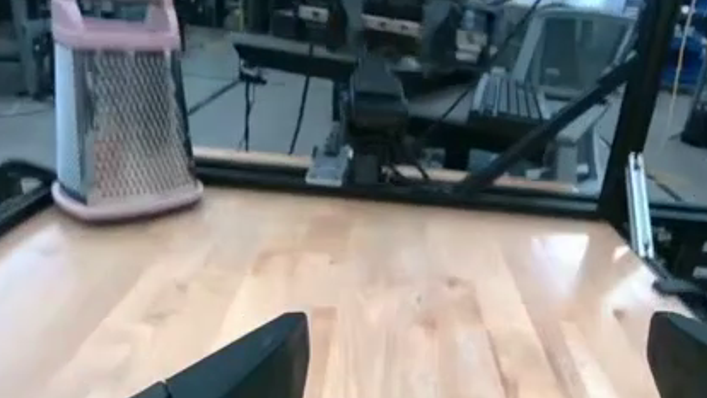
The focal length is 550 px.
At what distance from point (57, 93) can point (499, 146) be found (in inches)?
25.74

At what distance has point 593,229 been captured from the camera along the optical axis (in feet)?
2.425

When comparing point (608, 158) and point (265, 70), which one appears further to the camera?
point (265, 70)

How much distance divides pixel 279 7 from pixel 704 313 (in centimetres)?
98.4

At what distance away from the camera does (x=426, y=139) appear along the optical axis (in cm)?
101.6

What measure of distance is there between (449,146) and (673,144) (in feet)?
14.475

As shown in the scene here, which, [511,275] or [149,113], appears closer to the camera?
[511,275]

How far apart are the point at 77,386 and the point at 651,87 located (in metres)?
0.709

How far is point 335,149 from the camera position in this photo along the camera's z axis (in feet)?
2.939

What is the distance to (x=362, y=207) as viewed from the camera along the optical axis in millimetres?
756

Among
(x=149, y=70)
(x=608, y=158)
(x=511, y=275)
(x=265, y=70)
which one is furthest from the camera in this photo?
(x=265, y=70)

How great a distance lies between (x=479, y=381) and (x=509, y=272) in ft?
0.679

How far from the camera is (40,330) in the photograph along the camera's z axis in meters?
0.467

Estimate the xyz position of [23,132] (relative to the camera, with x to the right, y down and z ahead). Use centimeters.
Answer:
(-198.5, -39.6, 366.9)

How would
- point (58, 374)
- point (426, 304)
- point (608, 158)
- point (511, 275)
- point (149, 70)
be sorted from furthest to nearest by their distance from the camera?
point (608, 158)
point (149, 70)
point (511, 275)
point (426, 304)
point (58, 374)

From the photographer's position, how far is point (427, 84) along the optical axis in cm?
107.7

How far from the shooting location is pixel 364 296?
1.778ft

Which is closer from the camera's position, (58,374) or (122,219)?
(58,374)

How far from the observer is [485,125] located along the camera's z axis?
37.51 inches

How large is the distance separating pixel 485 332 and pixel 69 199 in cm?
47.1

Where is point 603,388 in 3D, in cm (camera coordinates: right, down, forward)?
(20.5, 15.5, 42.2)

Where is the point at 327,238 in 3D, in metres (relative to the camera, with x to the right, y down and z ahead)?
(-0.028, 0.047, 0.660)

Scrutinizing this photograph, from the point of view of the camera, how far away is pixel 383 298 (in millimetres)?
540
